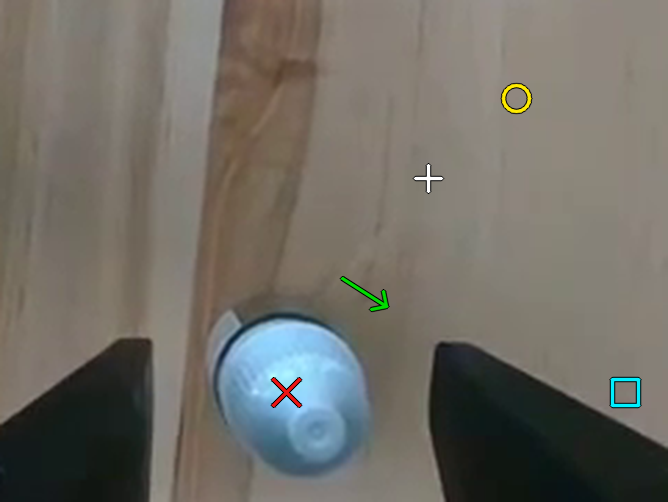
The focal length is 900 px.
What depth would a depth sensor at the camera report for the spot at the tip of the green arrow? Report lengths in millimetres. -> roughly 143 mm
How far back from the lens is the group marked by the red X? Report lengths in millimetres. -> roughly 98 mm
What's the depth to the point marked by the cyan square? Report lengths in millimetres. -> roughly 150 mm
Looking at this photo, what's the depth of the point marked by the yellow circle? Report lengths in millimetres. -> roughly 145 mm
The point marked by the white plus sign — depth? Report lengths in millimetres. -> roughly 143 mm
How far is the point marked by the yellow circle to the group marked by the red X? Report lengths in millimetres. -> roughly 70 mm
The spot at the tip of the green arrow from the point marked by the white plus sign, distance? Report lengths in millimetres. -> roughly 21 mm
